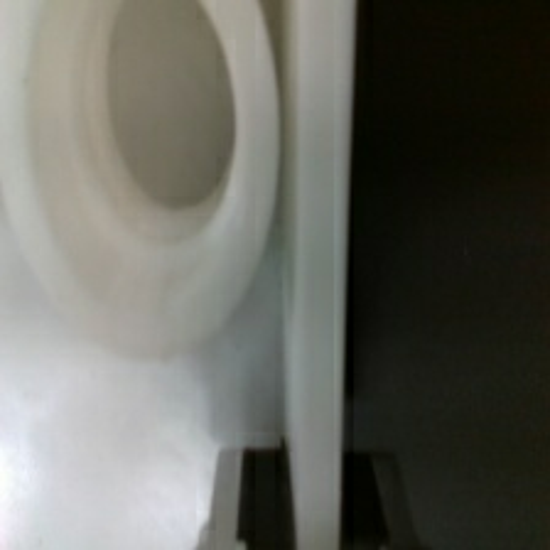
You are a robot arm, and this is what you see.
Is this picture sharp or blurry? Quite blurry
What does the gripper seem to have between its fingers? A pale, upright strip or panel edge, though contact isn't clear
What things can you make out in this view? A white oval ring shape, a pale vertical strip or panel edge, a dark area, and dark gripper fingers at the bottom.
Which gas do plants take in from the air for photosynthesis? Carbon dioxide
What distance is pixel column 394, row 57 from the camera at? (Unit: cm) 8
